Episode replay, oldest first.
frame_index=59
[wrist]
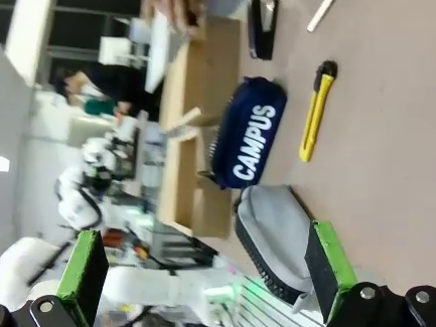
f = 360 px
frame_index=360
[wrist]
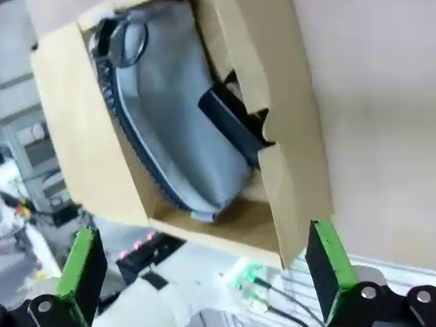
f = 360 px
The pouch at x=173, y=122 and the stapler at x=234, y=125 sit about 52 mm from each other.
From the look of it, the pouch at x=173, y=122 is 315 mm from the camera.
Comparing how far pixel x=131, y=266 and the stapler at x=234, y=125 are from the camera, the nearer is the stapler at x=234, y=125.
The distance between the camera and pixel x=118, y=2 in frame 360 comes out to 267 mm.
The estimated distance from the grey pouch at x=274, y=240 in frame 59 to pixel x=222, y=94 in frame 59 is 424 mm.
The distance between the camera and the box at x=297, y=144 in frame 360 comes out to 272 mm.
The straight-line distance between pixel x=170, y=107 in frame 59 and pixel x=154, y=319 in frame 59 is 2154 mm.
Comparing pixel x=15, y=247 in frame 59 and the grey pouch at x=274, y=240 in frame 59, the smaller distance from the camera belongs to the grey pouch at x=274, y=240 in frame 59.
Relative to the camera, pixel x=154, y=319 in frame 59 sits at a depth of 2686 mm.
